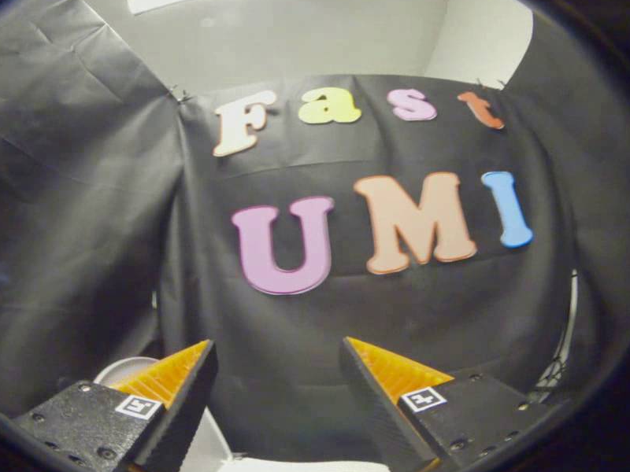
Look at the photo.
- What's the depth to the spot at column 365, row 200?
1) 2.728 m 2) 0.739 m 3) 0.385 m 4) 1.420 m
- 2)
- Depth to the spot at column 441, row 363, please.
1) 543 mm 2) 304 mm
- 1)
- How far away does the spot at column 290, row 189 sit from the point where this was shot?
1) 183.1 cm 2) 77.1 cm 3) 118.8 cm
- 2)
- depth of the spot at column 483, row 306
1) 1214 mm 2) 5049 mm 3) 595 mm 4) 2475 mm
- 3)
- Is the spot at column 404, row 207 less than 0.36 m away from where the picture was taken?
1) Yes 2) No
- 2)
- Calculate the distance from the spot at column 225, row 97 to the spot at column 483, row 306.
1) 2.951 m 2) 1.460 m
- 2)
